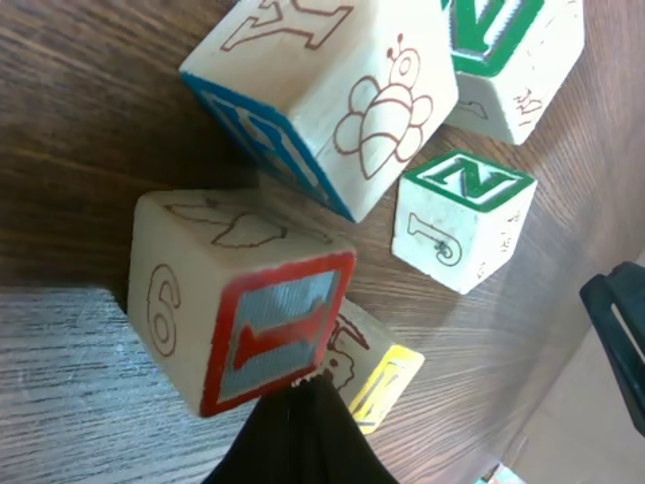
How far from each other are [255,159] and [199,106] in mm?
15

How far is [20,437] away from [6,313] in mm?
31

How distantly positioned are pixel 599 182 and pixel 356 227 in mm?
263

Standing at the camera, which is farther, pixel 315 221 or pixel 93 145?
pixel 315 221

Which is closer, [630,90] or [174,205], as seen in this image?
[174,205]

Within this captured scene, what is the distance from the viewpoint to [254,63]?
6.2 cm

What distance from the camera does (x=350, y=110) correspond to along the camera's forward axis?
0.06m

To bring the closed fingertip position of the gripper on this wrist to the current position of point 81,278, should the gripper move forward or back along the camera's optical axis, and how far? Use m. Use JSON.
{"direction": "back", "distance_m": 0.017}

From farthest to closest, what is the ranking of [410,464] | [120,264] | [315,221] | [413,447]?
[410,464] > [413,447] > [315,221] > [120,264]

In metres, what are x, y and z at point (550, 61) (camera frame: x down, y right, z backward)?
(-0.040, 0.050, -0.098)

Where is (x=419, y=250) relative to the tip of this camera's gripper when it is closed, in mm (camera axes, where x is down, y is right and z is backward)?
(-31, 36, -47)

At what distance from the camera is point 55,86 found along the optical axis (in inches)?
2.41

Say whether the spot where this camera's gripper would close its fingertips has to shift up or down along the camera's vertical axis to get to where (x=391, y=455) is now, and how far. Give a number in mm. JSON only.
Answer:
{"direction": "down", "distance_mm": 104}

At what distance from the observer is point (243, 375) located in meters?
0.07

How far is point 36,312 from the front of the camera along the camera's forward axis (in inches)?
2.95

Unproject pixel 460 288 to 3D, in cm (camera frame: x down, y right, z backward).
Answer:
(1.4, 4.2, -13.4)

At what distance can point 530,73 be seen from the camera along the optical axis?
0.09 metres

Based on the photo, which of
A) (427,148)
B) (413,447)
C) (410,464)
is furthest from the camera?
(410,464)

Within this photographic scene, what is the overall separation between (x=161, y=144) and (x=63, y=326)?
0.128ft

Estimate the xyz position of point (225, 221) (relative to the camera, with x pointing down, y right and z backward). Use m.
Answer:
(-0.004, -0.017, -0.076)

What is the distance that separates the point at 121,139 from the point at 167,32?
0.02 m

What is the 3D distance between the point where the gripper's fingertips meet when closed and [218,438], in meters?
0.06

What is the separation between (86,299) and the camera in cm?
8.1

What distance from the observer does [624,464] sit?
728 mm

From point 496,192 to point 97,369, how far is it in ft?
0.37

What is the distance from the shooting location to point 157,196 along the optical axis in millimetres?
78

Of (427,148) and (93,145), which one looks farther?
(427,148)
